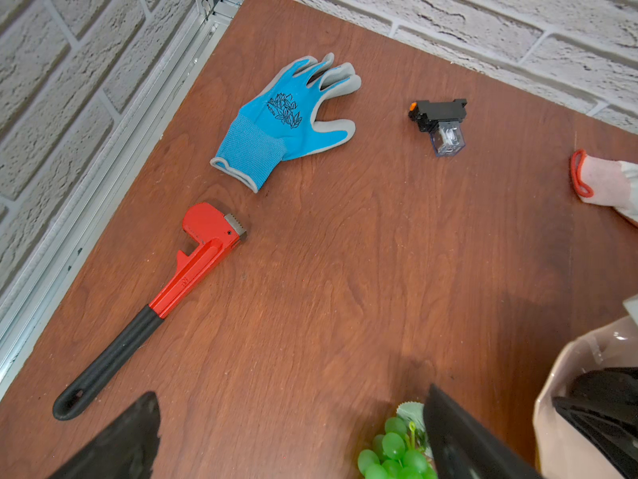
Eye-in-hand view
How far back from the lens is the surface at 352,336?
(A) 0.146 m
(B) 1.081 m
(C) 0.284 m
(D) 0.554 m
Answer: (C)
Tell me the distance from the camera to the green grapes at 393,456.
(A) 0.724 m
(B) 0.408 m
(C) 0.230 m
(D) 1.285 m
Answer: (C)
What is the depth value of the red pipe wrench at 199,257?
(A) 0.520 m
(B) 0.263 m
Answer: (B)
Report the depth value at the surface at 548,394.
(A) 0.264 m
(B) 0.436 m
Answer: (A)
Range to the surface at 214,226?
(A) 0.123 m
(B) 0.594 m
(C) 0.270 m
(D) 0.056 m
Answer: (C)
